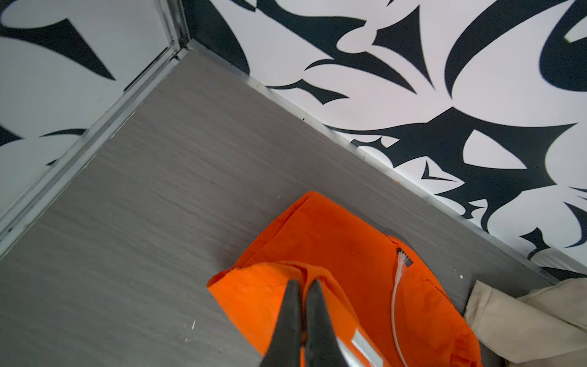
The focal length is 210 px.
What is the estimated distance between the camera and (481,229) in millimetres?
538

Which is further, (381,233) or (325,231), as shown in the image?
(381,233)

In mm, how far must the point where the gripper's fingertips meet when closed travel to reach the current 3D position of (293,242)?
263

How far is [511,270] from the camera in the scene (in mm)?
505

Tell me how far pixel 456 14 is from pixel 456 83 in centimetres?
8.6

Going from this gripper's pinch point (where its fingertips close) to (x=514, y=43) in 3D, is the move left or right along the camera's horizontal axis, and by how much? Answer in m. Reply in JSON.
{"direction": "right", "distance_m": 0.249}

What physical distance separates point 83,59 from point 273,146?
30.3 cm

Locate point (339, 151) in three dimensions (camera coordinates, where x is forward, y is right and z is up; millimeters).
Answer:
(444, 85, 51)

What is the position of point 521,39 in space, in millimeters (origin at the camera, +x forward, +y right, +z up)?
(231, 251, 145)

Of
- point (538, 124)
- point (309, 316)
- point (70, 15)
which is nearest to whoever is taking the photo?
point (309, 316)

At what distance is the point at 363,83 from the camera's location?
0.359m

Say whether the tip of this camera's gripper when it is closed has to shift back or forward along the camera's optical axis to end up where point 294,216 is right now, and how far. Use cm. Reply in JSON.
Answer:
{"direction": "forward", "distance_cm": 26.9}

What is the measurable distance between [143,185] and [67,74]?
17.3cm

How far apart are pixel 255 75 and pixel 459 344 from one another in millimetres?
645

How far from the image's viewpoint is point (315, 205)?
382 millimetres

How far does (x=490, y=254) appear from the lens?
1.628ft

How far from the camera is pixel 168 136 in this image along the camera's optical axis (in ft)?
1.147

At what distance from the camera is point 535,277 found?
52.3 cm

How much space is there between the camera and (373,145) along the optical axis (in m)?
0.465

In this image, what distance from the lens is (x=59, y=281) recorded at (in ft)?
0.877

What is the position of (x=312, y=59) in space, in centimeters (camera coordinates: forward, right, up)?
(36.3, 2.3, 19.4)

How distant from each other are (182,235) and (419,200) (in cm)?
48.6

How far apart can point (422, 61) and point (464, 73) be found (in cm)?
5.6

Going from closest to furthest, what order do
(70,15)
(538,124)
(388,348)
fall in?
1. (70,15)
2. (538,124)
3. (388,348)

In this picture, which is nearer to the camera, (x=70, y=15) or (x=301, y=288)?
(x=301, y=288)

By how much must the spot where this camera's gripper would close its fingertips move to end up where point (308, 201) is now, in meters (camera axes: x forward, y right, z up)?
(0.285, 0.016, 0.008)

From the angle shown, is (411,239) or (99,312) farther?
(411,239)
